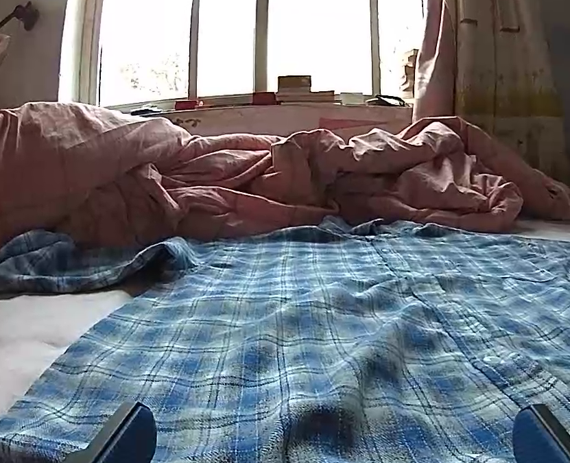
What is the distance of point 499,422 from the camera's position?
184 mm

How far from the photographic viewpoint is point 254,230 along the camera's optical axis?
761 mm

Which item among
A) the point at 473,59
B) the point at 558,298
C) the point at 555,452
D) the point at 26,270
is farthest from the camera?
the point at 473,59

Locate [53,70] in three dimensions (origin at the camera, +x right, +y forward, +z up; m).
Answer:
(-0.927, 1.415, 0.658)

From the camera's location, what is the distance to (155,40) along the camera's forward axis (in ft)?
5.208

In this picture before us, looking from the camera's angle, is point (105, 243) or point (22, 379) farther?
point (105, 243)

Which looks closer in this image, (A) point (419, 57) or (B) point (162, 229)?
(B) point (162, 229)

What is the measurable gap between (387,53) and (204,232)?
4.063 feet

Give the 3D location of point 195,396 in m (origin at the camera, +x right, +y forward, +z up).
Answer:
(-0.053, 0.226, -0.093)

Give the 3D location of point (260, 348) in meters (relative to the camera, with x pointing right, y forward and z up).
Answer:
(-0.017, 0.283, -0.080)

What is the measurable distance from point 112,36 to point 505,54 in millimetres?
1570

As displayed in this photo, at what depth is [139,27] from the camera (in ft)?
5.184

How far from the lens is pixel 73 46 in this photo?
1496 millimetres

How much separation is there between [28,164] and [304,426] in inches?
22.89

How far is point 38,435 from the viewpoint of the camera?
14.3 cm

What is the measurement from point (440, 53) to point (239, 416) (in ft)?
4.595

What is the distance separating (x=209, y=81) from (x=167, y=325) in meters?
1.455

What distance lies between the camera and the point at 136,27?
5.183 ft

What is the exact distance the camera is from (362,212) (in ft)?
2.935

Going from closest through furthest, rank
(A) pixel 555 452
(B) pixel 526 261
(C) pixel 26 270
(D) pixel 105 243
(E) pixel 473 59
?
(A) pixel 555 452, (C) pixel 26 270, (B) pixel 526 261, (D) pixel 105 243, (E) pixel 473 59

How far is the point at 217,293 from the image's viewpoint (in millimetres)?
428

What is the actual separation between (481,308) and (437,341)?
4.26 inches
